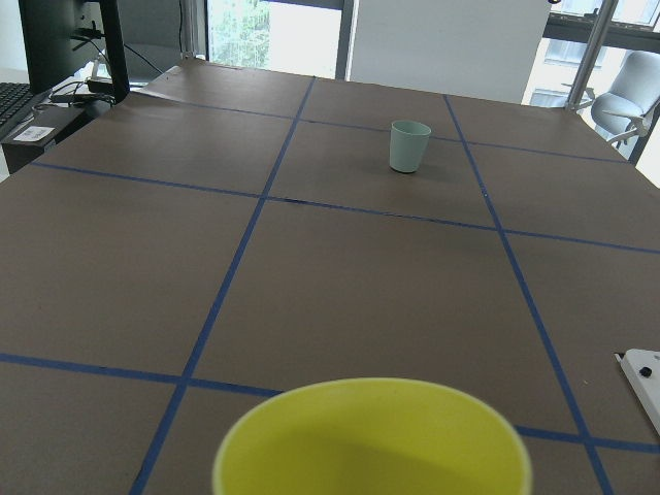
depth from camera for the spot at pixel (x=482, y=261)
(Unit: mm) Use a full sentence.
The spot at pixel (x=482, y=261) appears at a camera distance of 714 millimeters.
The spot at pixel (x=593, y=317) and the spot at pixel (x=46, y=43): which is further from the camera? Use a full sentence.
Ranking the spot at pixel (x=593, y=317) and the spot at pixel (x=46, y=43) by depth, the farther comes out as the spot at pixel (x=46, y=43).
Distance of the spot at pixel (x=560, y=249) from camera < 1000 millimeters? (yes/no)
yes
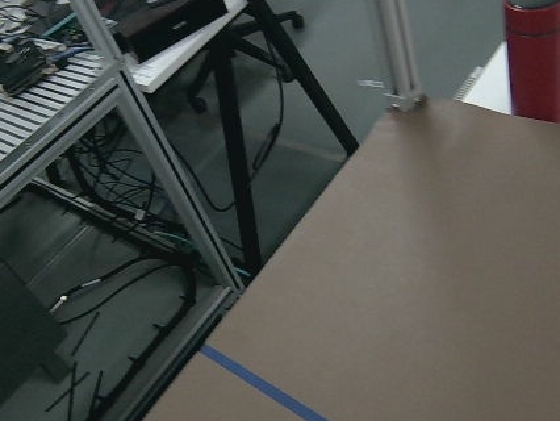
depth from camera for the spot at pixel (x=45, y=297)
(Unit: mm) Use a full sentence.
The spot at pixel (x=45, y=297) appears at a camera distance of 1711 millimeters.
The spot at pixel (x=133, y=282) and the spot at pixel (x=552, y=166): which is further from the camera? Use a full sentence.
Ranking the spot at pixel (x=133, y=282) and the spot at pixel (x=552, y=166) by depth, the farther comes out as the spot at pixel (x=133, y=282).
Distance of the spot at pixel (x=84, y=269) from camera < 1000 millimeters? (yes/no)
no
